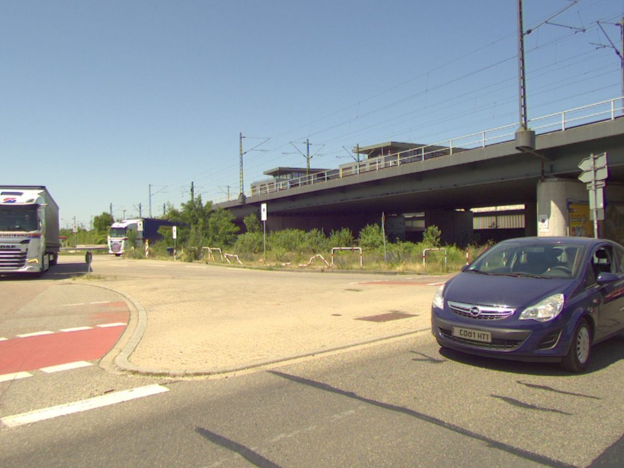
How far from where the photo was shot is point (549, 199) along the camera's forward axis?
101 feet

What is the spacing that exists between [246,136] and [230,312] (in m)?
58.7

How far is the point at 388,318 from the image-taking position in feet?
31.6

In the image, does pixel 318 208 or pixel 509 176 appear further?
pixel 318 208

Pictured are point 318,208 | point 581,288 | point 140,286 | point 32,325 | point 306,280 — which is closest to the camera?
point 581,288

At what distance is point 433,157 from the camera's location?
120 ft

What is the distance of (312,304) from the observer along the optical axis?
11.9 m

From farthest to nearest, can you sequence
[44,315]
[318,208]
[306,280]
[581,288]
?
1. [318,208]
2. [306,280]
3. [44,315]
4. [581,288]

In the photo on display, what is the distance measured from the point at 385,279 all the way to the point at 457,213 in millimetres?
52082

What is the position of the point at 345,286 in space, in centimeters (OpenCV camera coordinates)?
(108, 169, 1749)

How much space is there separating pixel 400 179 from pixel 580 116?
1643cm

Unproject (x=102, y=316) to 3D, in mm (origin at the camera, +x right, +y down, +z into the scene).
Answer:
(-4086, 1561, 9582)

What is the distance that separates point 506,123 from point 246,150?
41083 mm

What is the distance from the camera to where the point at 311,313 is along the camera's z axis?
33.4ft

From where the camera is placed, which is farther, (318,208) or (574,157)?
(318,208)

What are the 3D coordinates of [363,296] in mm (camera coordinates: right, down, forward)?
(1335, 1606, 14194)

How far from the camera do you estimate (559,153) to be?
102ft

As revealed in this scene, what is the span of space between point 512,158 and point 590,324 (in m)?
29.4

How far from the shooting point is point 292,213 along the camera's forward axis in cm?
7124

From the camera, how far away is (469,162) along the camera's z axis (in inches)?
1409

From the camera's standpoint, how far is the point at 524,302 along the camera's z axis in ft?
19.6

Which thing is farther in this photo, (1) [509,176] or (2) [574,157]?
(1) [509,176]

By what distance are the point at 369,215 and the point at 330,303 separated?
222ft
